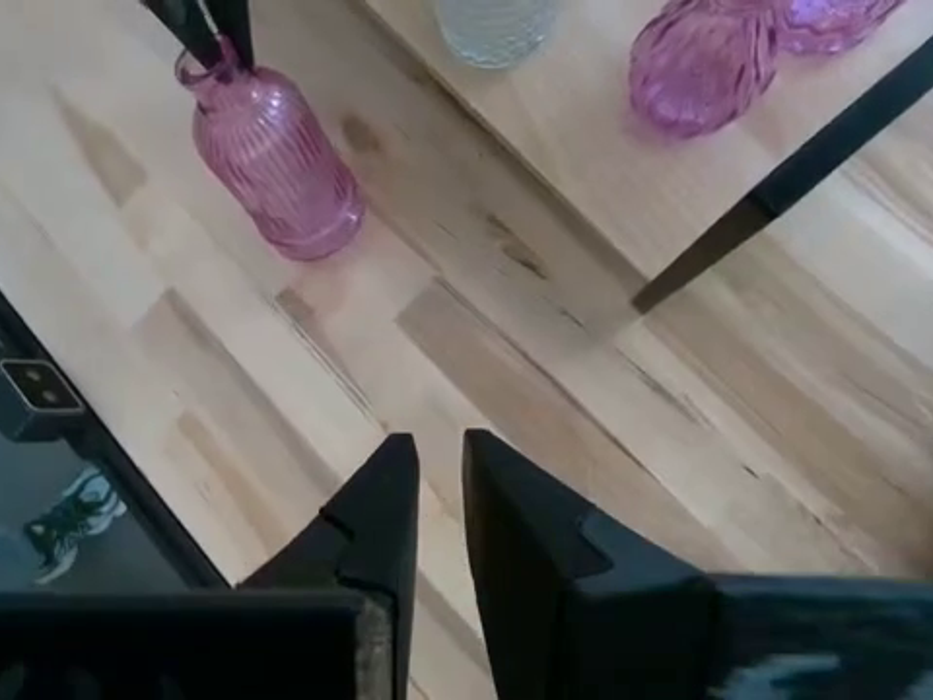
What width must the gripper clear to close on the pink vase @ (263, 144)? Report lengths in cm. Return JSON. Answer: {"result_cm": 5.6}
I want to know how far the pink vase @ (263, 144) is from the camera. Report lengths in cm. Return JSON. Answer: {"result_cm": 30.0}
